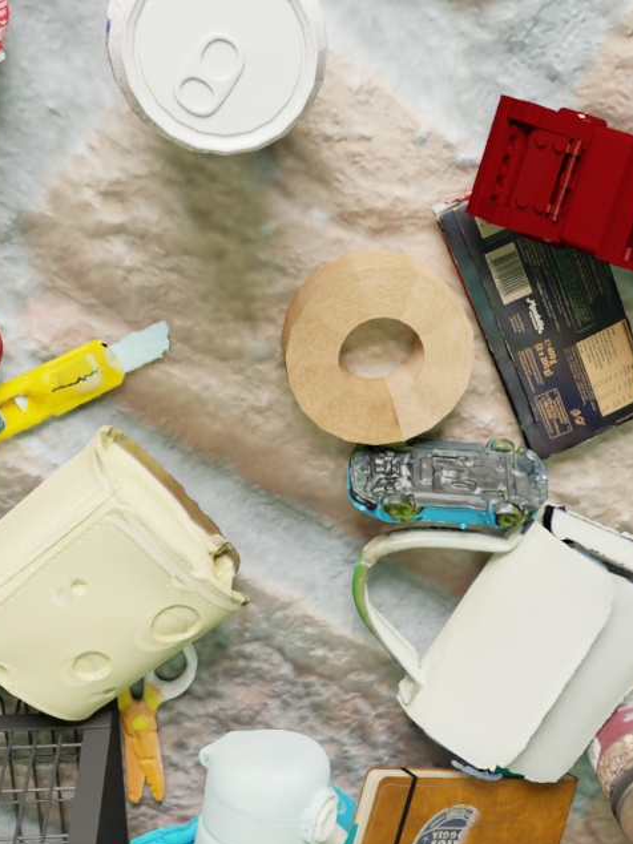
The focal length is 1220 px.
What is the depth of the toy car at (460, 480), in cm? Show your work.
Endpoints: (346, 485), (548, 485)
Physical size ~ 10.6 cm
Size in the image = 548 - 346 = 202 px
Distance = focal length * physical size / size in the image = 1220 * 10.6 / 202 = 64.0 cm
